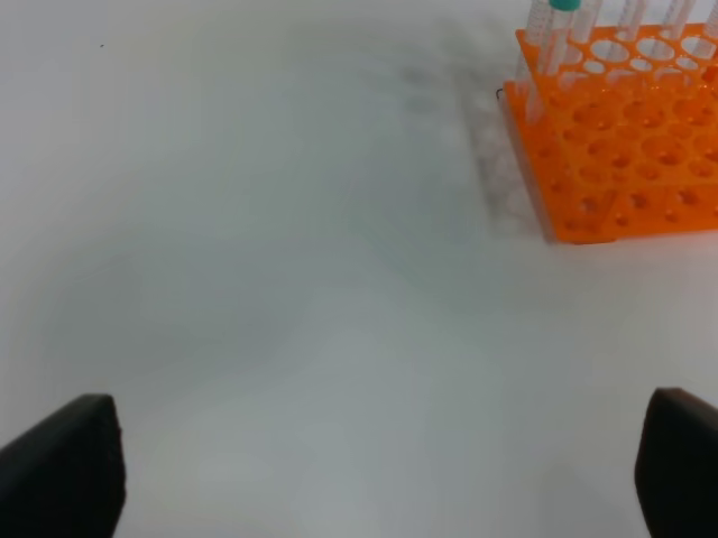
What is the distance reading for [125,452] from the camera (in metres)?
0.371

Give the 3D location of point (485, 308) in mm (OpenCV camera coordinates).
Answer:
(77, 23, 439)

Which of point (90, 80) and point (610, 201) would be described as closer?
point (610, 201)

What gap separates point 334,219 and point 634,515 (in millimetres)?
261

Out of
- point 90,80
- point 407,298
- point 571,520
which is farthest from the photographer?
point 90,80

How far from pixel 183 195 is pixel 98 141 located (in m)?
0.089

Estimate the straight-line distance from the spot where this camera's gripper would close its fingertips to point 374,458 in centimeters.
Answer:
26.2

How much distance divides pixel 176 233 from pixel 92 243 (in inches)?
2.13

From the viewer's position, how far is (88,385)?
0.394m

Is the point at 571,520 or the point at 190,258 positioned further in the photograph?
the point at 190,258

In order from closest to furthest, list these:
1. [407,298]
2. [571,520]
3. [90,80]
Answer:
[571,520], [407,298], [90,80]

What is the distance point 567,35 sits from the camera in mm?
504

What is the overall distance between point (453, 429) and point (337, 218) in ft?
0.569

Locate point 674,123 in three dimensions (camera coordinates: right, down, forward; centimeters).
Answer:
(22.4, -10.8, 49.7)

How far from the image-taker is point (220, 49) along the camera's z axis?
59.7 centimetres

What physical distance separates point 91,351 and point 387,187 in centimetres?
23.0

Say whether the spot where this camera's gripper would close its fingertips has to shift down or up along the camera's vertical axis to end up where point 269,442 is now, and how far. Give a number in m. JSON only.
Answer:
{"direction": "down", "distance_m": 0.064}

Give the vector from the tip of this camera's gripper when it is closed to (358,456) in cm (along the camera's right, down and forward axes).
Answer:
(-0.7, 7.1, 25.2)

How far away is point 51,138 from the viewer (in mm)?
518

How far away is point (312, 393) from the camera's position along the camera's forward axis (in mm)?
397

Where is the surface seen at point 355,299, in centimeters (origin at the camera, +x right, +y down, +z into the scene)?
(-0.7, 1.7, 43.8)

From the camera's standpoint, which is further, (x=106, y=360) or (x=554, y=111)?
(x=554, y=111)

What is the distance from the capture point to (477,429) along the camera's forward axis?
1.276 feet

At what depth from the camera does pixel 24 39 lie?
0.593 metres

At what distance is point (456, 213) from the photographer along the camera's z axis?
489 millimetres

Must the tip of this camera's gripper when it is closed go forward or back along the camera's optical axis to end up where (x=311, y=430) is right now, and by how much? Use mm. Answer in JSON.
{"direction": "forward", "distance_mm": 260}

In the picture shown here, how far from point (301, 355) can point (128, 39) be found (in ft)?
1.173
